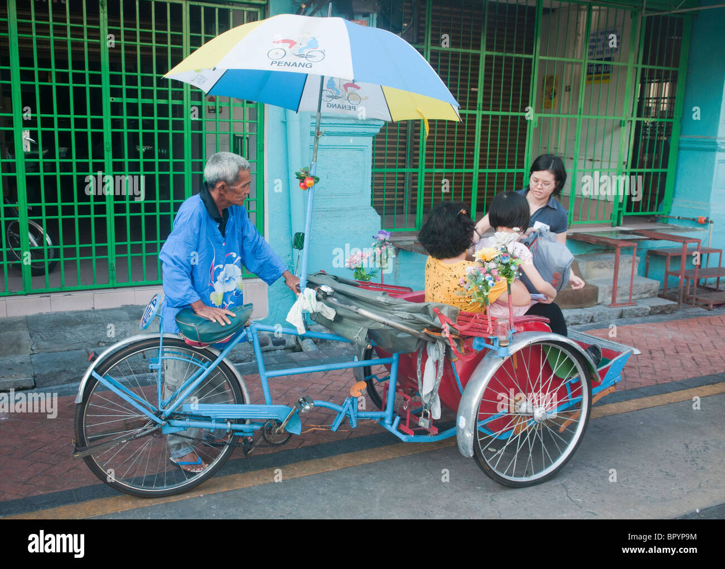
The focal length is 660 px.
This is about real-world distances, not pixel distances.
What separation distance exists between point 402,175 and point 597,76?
2.96 metres

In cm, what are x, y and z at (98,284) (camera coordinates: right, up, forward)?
(-256, 0, 643)

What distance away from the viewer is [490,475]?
3.78m

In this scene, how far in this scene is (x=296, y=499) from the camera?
3.75 metres

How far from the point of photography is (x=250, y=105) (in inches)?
264

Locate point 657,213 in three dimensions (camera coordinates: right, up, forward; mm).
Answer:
(4350, 1043, 9734)

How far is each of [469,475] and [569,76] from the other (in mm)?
6759

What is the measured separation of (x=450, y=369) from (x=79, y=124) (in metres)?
11.5

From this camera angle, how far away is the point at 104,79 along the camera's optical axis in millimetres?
6055

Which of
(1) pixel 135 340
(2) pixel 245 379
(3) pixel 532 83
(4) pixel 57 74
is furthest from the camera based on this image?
(4) pixel 57 74

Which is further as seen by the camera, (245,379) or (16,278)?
(16,278)

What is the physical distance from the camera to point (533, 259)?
4.33m

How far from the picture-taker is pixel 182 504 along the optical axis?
364 cm

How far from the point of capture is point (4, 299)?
5910 mm

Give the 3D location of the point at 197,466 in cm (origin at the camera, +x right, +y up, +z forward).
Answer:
(-96, -105, 383)

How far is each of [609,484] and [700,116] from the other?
7160 mm

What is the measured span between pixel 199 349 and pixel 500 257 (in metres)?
1.72

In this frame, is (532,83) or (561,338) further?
(532,83)

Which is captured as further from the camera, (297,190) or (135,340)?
(297,190)

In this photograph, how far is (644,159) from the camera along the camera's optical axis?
970 centimetres

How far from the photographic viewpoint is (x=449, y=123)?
8.94 meters

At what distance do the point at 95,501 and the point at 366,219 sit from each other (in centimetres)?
415

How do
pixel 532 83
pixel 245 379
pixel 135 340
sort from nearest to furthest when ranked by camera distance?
pixel 135 340
pixel 245 379
pixel 532 83
